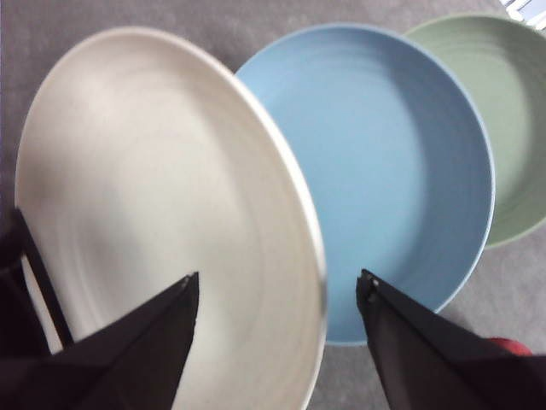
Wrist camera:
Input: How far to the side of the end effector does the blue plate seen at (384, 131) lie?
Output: right by 2.6 inches
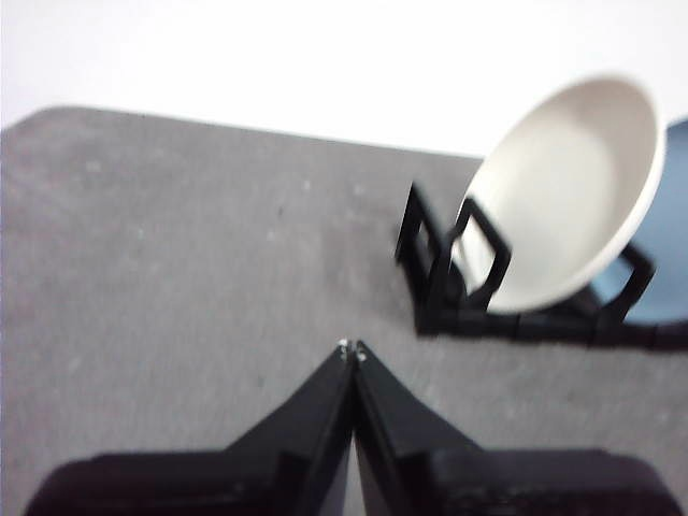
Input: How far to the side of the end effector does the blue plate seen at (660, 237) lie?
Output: right by 10.9 inches
